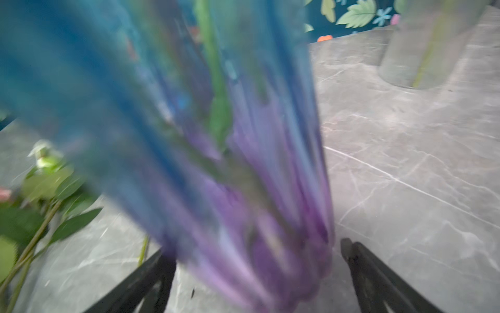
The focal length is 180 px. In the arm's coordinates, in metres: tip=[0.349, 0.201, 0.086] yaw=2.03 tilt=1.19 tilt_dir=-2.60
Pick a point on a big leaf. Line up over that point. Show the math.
Big leaf: at (72, 225)
Going straight down, the gripper lands at: (278, 274)
Offset right in the picture ~ -0.249 m
Offset up in the picture ~ 0.056 m
Picture right, in the arm's axes = (cos(yaw), sin(yaw)) = (cos(2.03), sin(2.03)) = (-0.443, 0.896)
Picture up, in the arm's axes = (-sin(yaw), cos(yaw)) = (-0.896, -0.443)
Move = offset right * picture right + offset up * picture up = -0.249 * (-0.443, 0.896) + 0.056 * (-0.896, -0.443) = (0.060, -0.248) m
Goal = tip + move = (0.349, 0.201) + (0.060, -0.248) = (0.409, -0.047) m
Length of the move = sqrt(0.060**2 + (-0.248)**2) = 0.255 m
Lined up before the move (within 0.02 m)? 0.255 >= 0.02, so no
